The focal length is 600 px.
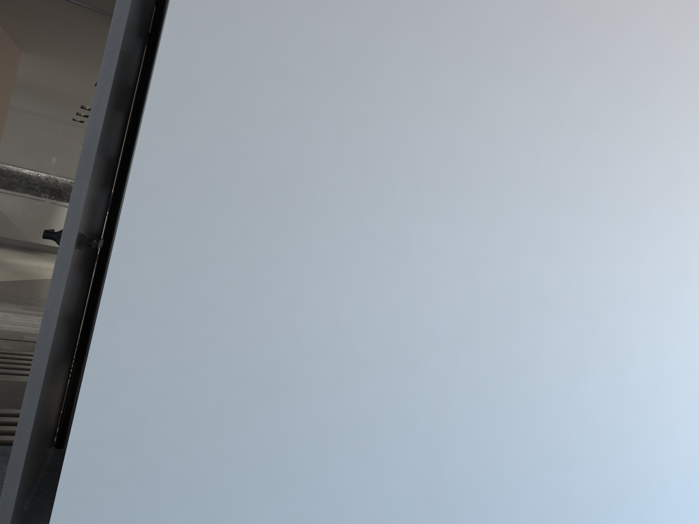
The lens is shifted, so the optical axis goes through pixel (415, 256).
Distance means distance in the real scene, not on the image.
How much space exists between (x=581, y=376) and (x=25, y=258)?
33.8ft

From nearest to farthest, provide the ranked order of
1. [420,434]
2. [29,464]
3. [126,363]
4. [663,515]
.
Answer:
1. [126,363]
2. [420,434]
3. [29,464]
4. [663,515]

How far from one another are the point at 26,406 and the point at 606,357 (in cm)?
177

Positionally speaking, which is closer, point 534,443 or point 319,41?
point 319,41

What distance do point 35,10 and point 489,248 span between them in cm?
487

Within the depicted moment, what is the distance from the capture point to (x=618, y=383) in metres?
1.95

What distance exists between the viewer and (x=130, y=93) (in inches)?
98.4

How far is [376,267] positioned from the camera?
1578 millimetres

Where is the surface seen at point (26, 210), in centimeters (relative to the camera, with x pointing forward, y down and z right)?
(1110, -84, -718)

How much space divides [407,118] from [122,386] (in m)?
0.95

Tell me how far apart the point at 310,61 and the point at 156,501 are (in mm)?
1103

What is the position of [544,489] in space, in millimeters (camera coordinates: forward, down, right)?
(1847, 719, 396)

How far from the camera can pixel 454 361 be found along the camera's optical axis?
1693 millimetres

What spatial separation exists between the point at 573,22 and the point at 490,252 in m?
0.74

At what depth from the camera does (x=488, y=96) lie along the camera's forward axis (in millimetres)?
1685

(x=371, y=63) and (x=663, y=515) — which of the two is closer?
(x=371, y=63)

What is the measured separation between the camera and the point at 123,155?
8.78 feet

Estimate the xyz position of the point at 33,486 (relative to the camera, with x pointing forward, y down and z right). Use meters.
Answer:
(2.19, 0.84, -1.40)

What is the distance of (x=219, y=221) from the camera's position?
4.63 ft

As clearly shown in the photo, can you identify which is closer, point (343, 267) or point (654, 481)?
point (343, 267)

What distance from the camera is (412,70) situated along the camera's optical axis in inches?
62.5

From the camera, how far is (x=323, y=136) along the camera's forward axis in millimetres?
1501

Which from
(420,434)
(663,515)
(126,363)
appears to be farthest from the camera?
(663,515)
